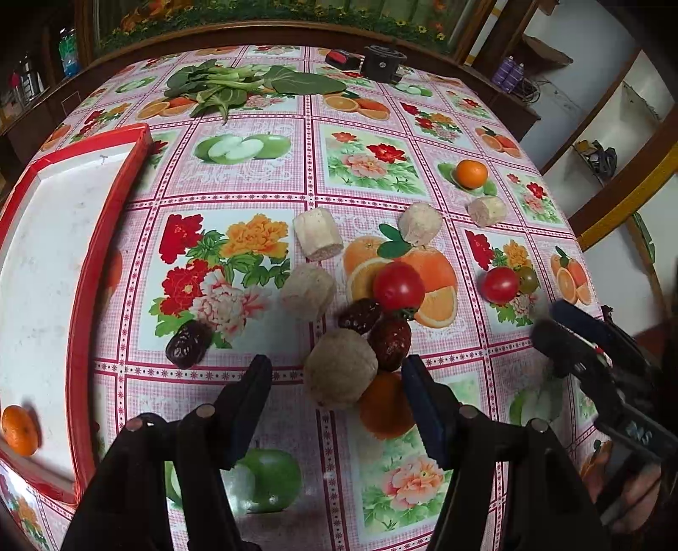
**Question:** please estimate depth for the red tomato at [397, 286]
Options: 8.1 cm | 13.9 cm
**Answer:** 13.9 cm

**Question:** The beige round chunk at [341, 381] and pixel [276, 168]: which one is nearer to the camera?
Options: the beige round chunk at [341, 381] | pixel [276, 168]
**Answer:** the beige round chunk at [341, 381]

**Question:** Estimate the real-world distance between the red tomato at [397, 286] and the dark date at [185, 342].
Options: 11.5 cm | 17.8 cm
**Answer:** 11.5 cm

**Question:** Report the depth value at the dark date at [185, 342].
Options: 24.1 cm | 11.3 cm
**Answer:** 11.3 cm

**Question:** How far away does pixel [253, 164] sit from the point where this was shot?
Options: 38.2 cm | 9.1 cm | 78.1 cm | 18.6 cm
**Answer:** 18.6 cm

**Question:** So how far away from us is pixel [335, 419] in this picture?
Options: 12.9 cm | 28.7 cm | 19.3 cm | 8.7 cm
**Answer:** 12.9 cm

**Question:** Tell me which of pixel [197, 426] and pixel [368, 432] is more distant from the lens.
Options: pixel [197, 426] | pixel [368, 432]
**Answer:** pixel [368, 432]

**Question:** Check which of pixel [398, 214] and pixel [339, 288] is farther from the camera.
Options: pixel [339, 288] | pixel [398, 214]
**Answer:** pixel [398, 214]

